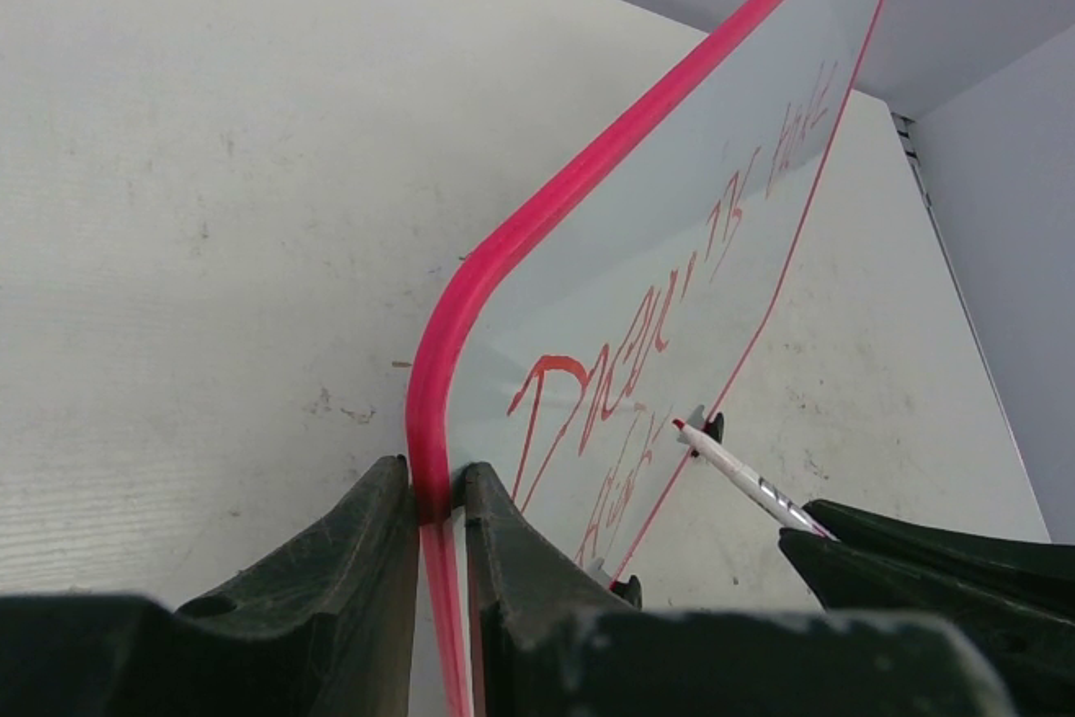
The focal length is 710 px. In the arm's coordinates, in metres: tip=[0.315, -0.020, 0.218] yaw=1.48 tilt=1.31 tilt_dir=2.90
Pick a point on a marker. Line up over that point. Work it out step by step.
Marker: at (775, 503)
Where the gripper would land: (220, 581)
Offset right in the picture ≈ 0.190 m
Offset up in the picture ≈ 0.030 m
Picture right, in the arm's axes = (cos(yaw), sin(yaw)) = (cos(1.48), sin(1.48)) = (0.091, 0.996)
Picture up, in the arm's axes = (-sin(yaw), cos(yaw)) = (-0.996, 0.091)
Move = offset right · picture right + offset up · picture up = 0.190 · (0.091, 0.996) + 0.030 · (-0.996, 0.091) = (-0.013, 0.192) m
New position = tip + move = (0.315, -0.020) + (-0.013, 0.192) = (0.302, 0.172) m
Distance to move = √((-0.013)² + 0.192²) = 0.192 m
Already lined up (within 0.02 m)? 0.192 ≥ 0.02, so no
